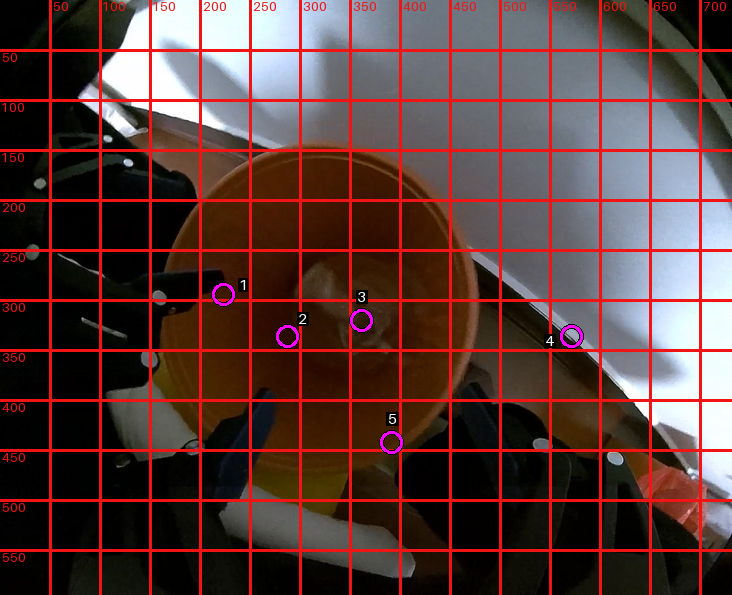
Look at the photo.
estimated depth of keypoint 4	33cm
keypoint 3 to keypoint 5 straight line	23cm
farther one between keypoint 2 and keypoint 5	keypoint 2
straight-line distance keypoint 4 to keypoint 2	41cm
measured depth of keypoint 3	40cm
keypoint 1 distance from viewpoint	26cm
